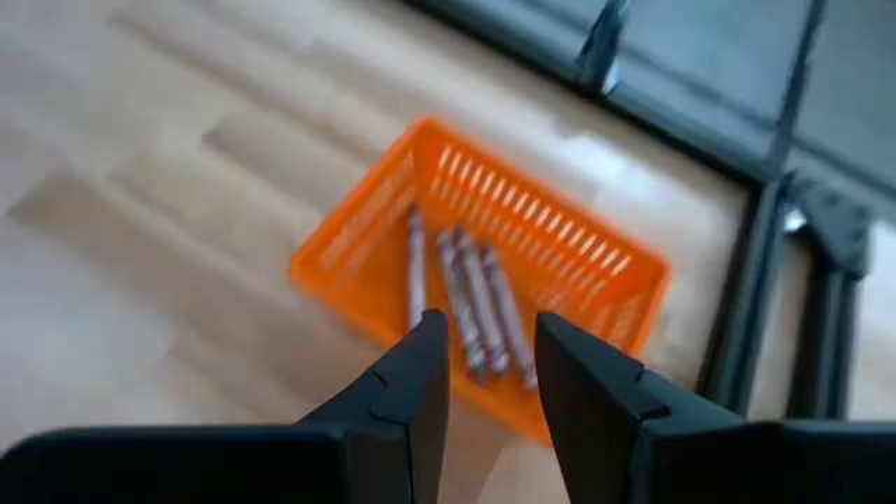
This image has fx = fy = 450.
How far do I need to slide sideways to line up with the orange basket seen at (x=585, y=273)? Reply in plain English. Answer: The left/right gap between the gripper fingers and the orange basket measures 2.5 in right.
Would the orange basket remain out ahead of the end effector after it moves 3.5 in forward? True or false? Answer: True.
